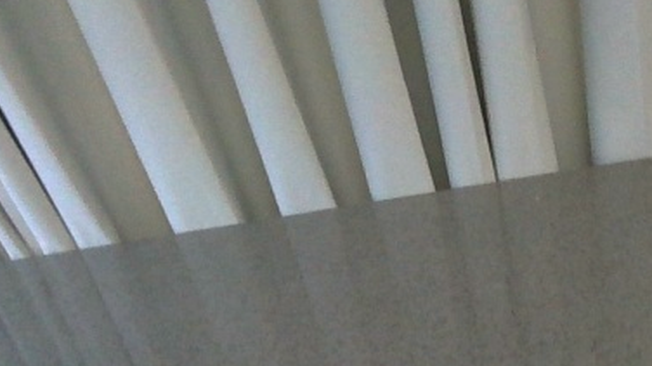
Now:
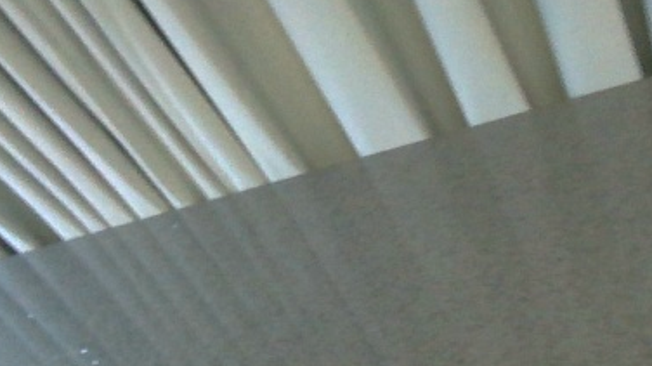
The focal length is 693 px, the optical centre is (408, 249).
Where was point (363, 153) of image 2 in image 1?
[177, 230]
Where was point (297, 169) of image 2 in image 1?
[109, 239]
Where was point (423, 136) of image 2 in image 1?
[237, 220]
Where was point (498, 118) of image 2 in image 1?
[307, 212]
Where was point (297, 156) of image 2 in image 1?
[111, 228]
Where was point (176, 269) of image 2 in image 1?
out of view
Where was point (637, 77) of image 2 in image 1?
[430, 189]
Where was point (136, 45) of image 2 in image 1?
out of view
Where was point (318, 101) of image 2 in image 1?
[140, 177]
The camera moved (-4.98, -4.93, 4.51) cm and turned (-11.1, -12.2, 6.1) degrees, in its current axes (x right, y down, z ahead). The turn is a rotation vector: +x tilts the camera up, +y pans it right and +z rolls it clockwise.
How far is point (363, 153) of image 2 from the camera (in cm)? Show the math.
Match in image 1: (177, 230)
Lens distortion: small
With the camera's turn undone = (177, 230) rotated by (11.1, 12.2, -6.1) degrees = (322, 114)
Disparity in x = 322 - 363 = -41 px
Pixels from centre = 322 - 408 = -86 px
Depth = (focal length * move right - pixels from centre * move ahead) / disparity = (693 * (-4.98) - (-86) * 4.51) / (-41) = (-3451.14 - (-387.86)) / (-41) = -3063.28 / (-41) = 74.7 cm
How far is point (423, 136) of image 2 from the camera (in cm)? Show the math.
Match in image 1: (237, 220)
Lens distortion: small
With the camera's turn undone = (237, 220) rotated by (11.1, 12.2, -6.1) degrees = (377, 96)
Disparity in x = 377 - 423 = -46 px
Pixels from centre = 377 - 408 = -31 px
Depth = (focal length * move right - pixels from centre * move ahead) / disparity = (693 * (-4.98) - (-31) * 4.51) / (-46) = (-3451.14 - (-139.81)) / (-46) = -3311.33 / (-46) = 72.0 cm
